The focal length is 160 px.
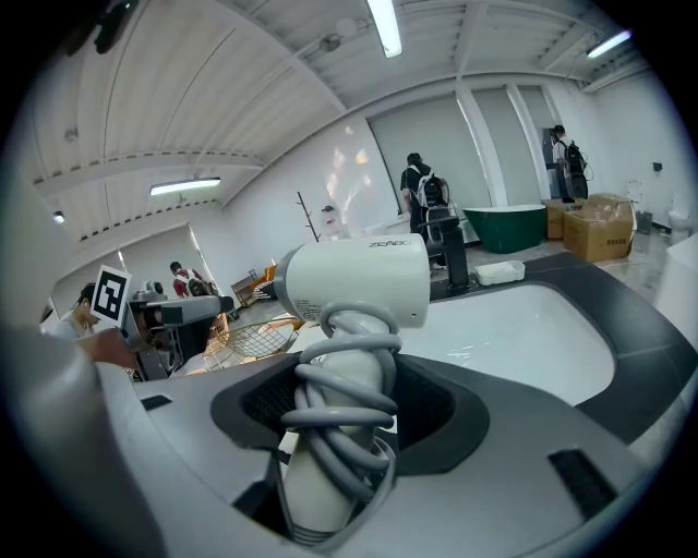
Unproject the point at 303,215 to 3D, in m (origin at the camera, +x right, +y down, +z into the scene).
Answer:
(-0.884, -1.214, 3.133)

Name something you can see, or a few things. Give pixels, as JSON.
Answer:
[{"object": "grey cord", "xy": [339, 408]}]

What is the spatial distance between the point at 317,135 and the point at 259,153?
1196 millimetres

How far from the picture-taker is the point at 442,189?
4.941ft

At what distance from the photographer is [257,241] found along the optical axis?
375.7 cm

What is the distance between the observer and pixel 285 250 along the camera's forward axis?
360.5 centimetres

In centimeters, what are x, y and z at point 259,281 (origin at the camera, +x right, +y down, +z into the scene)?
(-223.2, 15.2, 384.6)

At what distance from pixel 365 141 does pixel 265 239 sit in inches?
117.46

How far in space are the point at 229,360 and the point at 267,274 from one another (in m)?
2.46

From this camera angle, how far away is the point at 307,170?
2.76 metres

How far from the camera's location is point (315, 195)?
2.90m

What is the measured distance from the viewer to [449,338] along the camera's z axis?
27.9cm

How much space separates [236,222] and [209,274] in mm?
1493

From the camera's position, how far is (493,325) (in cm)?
25.0

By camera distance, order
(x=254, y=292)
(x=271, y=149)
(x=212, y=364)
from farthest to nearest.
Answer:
(x=254, y=292)
(x=271, y=149)
(x=212, y=364)

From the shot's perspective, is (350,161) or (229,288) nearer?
(350,161)

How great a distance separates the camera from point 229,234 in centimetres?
382.9

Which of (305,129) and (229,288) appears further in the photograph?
(229,288)
